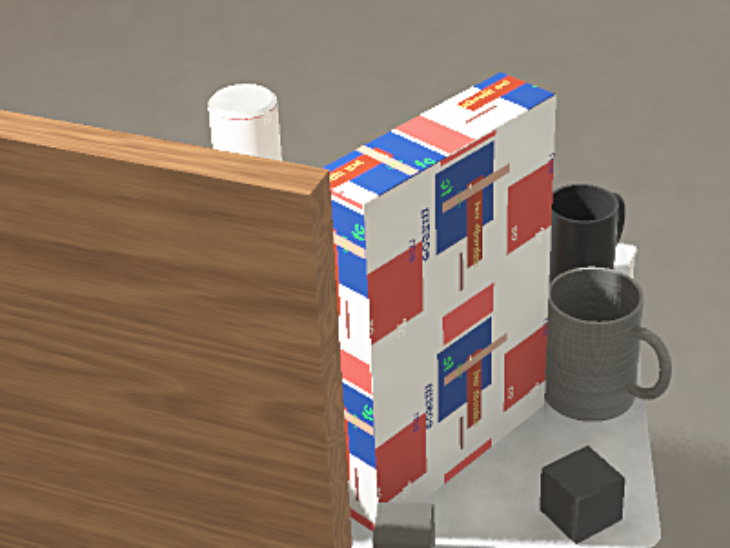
**Question:** how far apart the cube @ x=403, y=543 and the box @ x=443, y=288
A rough figure will do. Say it as you would aloud.
**Answer:** Seven inches

**Question:** Is it the spot at x=457, y=170 or the mug @ x=598, y=352 that's closer to the camera?
**Answer:** The spot at x=457, y=170

**Question:** What's the depth to the box @ x=443, y=288? A rough figure will do. Say it as you would aloud.
**Answer:** Forty-one inches

**Question:** how far away is the spot at x=577, y=306 from the camera in this shot
A rough figure will do. Say it as you would aloud.
**Answer:** Forty-eight inches

**Question:** Does the camera see the block @ x=581, y=494 at a greater distance than the spot at x=574, y=252? Reply YES or NO.
**Answer:** NO

**Question:** Which is the closer of the two, the spot at x=479, y=164 or the spot at x=576, y=199?
**Answer:** The spot at x=479, y=164

